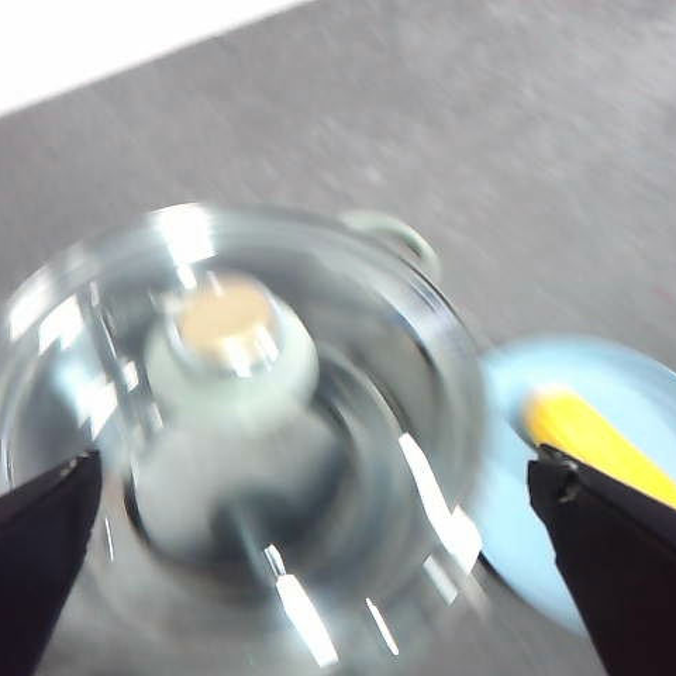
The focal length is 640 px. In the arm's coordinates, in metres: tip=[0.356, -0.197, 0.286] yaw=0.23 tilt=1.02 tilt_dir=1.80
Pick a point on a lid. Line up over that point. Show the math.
Lid: at (217, 424)
Spot straight below the gripper: (318, 642)
Error right in the picture ≈ -0.043 m
Error up in the picture ≈ 0.080 m
Picture right, in the arm's axes = (cos(yaw), sin(yaw)) = (cos(0.23), sin(0.23)) = (0.974, 0.228)
Picture up, in the arm's axes = (-sin(yaw), cos(yaw)) = (-0.228, 0.974)
Move = error right × picture right + error up × picture up = -0.043 × (0.974, 0.228) + 0.080 × (-0.228, 0.974) = (-0.060, 0.068) m
New position = tip + move = (0.356, -0.197) + (-0.060, 0.068) = (0.296, -0.129) m
Length of the move = √((-0.060)² + 0.068²) = 0.091 m
Lined up before moving (within 0.02 m)? 0.091 ≥ 0.02, so no
